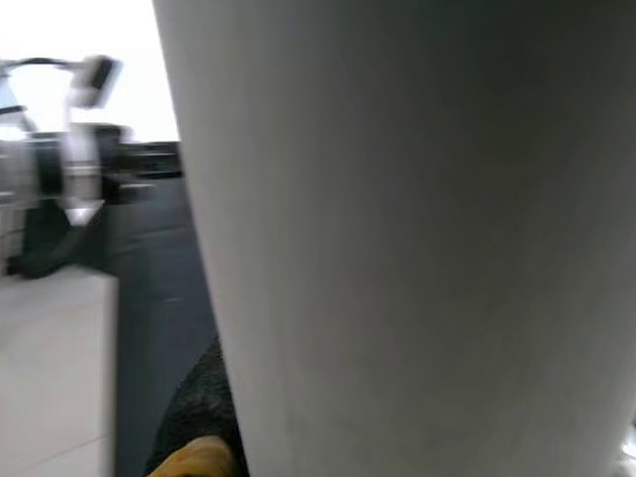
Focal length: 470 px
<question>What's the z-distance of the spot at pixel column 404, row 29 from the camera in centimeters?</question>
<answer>The spot at pixel column 404, row 29 sits 4.0cm from the camera.</answer>
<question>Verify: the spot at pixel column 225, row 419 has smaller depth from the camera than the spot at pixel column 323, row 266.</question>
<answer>Nope.</answer>
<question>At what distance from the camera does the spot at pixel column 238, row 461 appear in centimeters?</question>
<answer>The spot at pixel column 238, row 461 is at a depth of 6.7cm.</answer>
